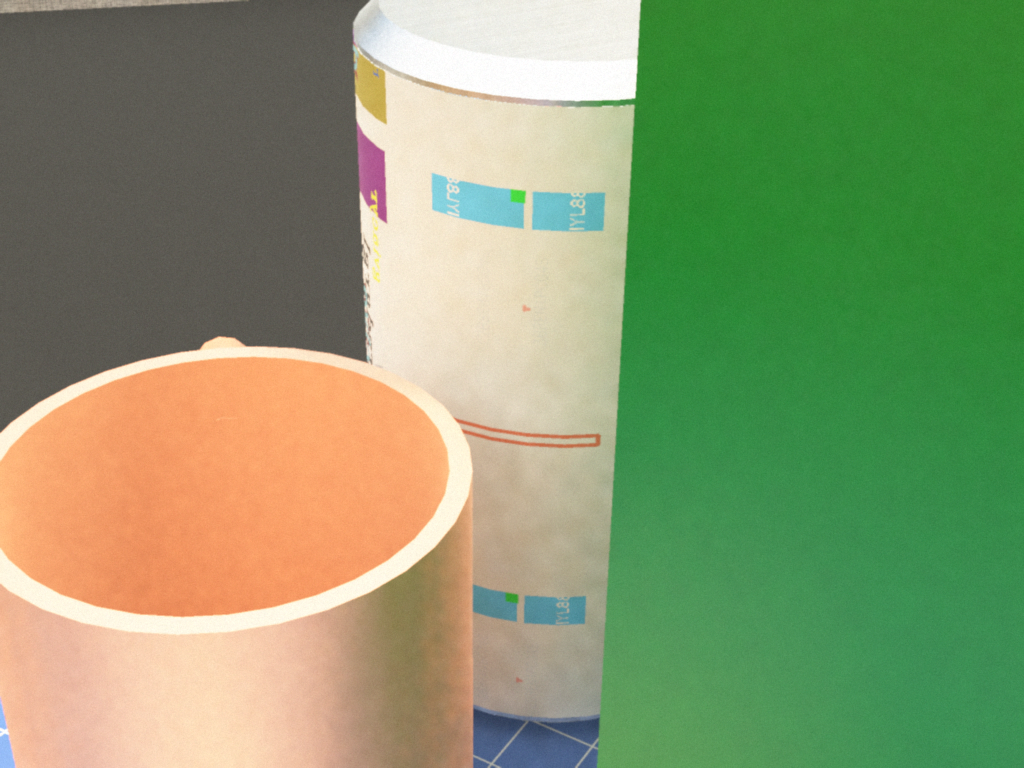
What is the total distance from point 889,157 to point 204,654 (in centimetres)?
9.8

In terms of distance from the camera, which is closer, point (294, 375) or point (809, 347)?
point (809, 347)

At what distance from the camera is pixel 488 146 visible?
0.210 m

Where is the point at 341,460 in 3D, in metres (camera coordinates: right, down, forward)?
(-0.026, 0.012, 0.233)

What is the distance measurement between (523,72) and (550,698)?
11.1cm

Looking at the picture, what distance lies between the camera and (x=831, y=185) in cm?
12.3

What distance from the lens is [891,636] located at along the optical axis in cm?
14.2

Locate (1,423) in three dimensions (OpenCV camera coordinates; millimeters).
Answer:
(-689, 53, 2032)

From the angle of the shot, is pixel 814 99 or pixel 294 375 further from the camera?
pixel 294 375

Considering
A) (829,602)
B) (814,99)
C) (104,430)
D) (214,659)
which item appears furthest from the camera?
(104,430)

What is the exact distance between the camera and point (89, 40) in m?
3.401

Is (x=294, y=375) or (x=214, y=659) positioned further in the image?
(x=294, y=375)

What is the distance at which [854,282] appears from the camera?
0.415ft

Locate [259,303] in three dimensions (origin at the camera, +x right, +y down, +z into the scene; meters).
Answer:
(-0.391, -0.125, 2.334)

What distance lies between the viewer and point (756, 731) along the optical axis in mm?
155

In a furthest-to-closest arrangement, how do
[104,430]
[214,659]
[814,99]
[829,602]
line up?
[104,430], [214,659], [829,602], [814,99]

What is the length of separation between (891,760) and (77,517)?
5.03 inches

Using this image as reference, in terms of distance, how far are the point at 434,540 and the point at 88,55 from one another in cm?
334.3

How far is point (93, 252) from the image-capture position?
247.9 cm

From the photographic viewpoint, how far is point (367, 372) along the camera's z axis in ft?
0.731

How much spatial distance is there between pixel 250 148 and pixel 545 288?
273.1 cm

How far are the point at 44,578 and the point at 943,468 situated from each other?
139mm

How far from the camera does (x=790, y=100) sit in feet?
0.397
